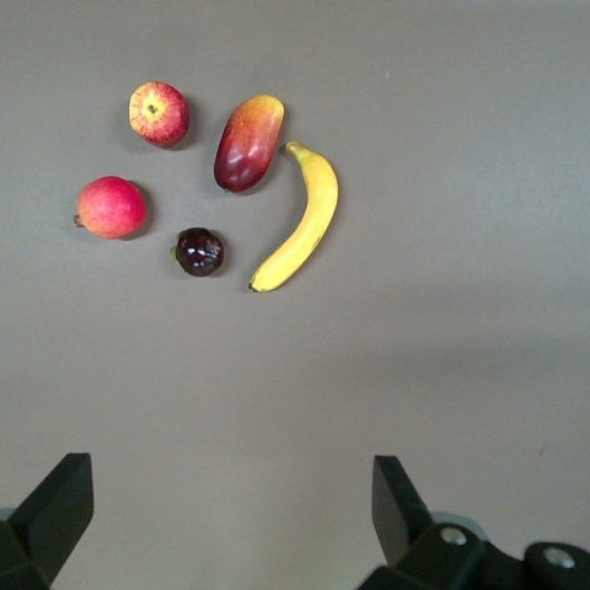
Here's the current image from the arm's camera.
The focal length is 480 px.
- Where do I need to move, side to side and up and down, to be pointing at the small dark round fruit?
1: 0.07 m left, 0.09 m up
2: 0.07 m right, 0.09 m up
3: 0.07 m right, 0.09 m down
4: 0.07 m left, 0.09 m down
- 1
- is the yellow banana left of the jaws
1: No
2: Yes
- 1
- Robot self-check: advance 0.9 m in gripper direction; still short of the yellow banana?
1: Yes
2: No
- 2
